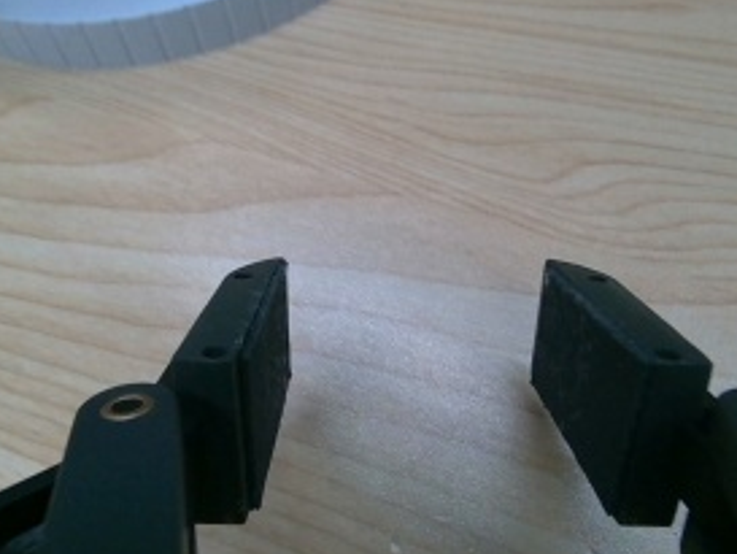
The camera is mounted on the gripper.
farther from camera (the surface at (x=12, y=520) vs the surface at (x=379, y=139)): The surface at (x=379, y=139)
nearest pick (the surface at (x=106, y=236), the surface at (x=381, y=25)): The surface at (x=106, y=236)
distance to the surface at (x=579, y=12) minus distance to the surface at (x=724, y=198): 0.039 m
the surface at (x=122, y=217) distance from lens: 0.143 m
